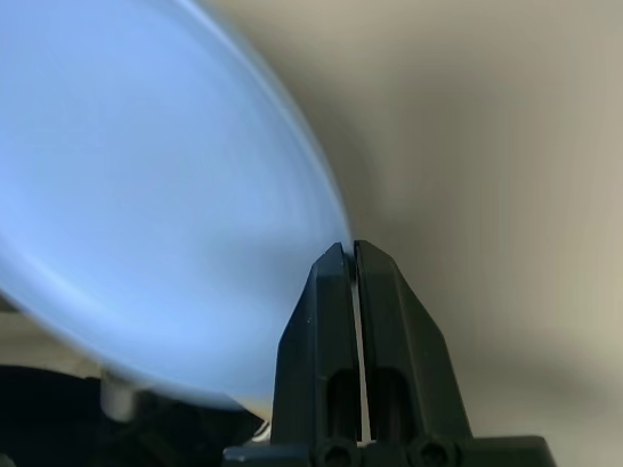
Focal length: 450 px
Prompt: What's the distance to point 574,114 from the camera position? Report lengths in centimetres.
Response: The depth is 12.8cm.

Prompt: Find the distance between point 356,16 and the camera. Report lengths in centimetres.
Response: It's roughly 17.4cm from the lens.

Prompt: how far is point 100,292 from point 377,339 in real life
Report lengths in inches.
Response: Somewhere around 5.5in.

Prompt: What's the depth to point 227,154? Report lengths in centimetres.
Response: 14.3cm or so.

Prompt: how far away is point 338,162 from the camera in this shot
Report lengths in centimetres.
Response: 17.6cm.

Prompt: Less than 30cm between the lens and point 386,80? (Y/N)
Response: Y

